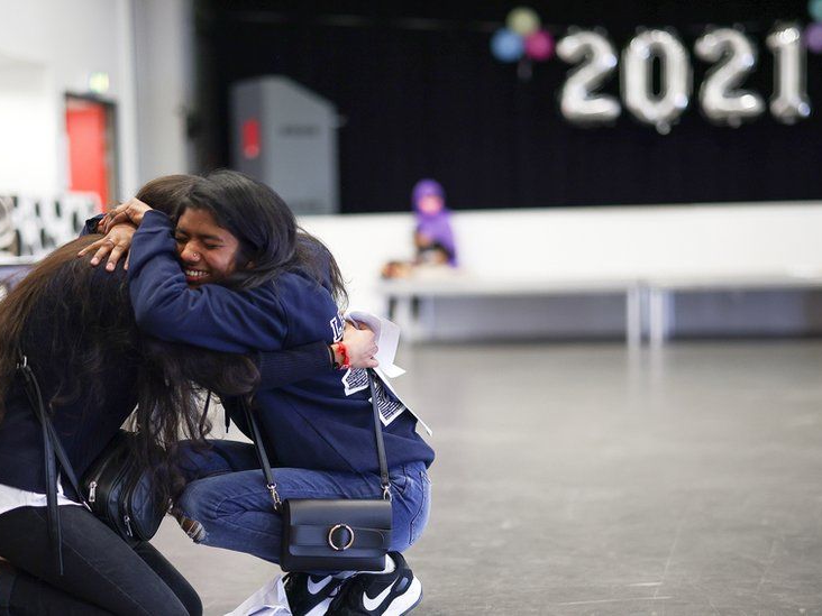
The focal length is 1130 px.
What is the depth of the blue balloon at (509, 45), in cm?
899.2
